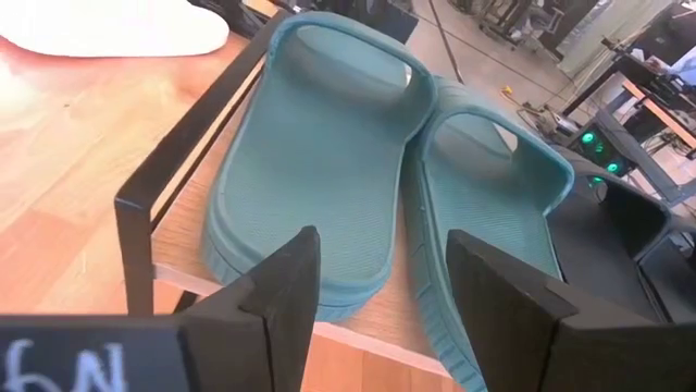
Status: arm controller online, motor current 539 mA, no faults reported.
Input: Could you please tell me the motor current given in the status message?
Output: 539 mA
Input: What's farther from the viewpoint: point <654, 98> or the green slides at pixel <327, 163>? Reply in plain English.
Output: point <654, 98>
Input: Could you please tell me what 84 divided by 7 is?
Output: 12
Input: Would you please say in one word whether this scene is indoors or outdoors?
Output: Indoors
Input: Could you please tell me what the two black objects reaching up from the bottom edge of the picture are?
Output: Gripper fingers
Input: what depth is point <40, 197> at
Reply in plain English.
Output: About 269 millimeters.
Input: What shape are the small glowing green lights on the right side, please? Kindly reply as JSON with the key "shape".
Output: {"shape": "round"}
